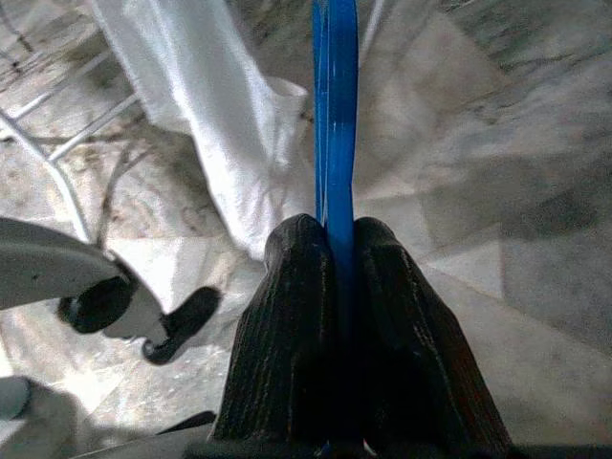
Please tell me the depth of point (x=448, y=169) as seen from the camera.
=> 80.5 cm
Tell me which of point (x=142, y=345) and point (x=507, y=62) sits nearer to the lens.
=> point (x=142, y=345)
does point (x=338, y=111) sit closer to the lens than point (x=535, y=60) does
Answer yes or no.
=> yes
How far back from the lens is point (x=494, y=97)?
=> 86.7 cm
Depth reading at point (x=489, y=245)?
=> 71.9 cm
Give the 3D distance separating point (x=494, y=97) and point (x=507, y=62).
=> 10.5 cm
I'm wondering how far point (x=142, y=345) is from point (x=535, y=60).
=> 105.8 cm
